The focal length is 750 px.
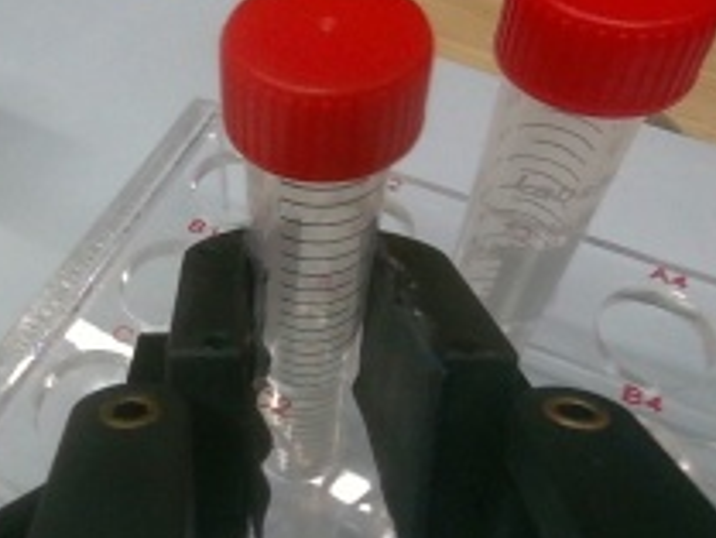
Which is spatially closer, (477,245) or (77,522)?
(77,522)

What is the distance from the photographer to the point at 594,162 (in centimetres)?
8.9

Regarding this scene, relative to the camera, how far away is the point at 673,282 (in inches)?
5.03

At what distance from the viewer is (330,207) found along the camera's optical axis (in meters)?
0.071

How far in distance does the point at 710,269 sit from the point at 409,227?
0.125m

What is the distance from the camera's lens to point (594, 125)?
8.3cm

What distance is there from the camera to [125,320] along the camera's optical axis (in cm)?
11.4

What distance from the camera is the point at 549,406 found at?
7.5cm

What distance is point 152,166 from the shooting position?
132 millimetres

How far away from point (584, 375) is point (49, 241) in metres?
0.155

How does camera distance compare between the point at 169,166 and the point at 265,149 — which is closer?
the point at 265,149

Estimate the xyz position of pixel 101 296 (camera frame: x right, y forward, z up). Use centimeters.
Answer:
(-4.1, 11.6, -0.4)

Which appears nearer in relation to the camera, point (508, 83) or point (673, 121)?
point (508, 83)

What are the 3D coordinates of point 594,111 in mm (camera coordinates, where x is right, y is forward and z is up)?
(24, 81, 16)

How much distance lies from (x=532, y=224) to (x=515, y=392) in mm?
30

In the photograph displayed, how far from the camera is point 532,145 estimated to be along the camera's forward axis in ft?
0.293
